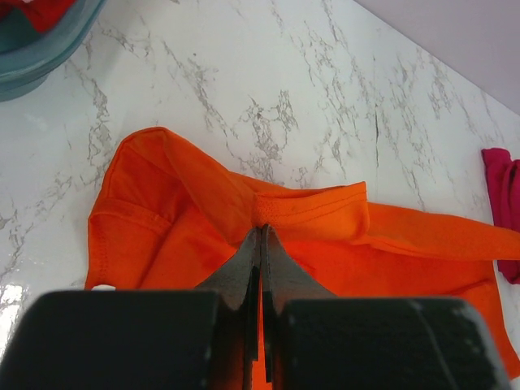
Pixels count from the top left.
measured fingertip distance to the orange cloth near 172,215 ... 14.1 cm
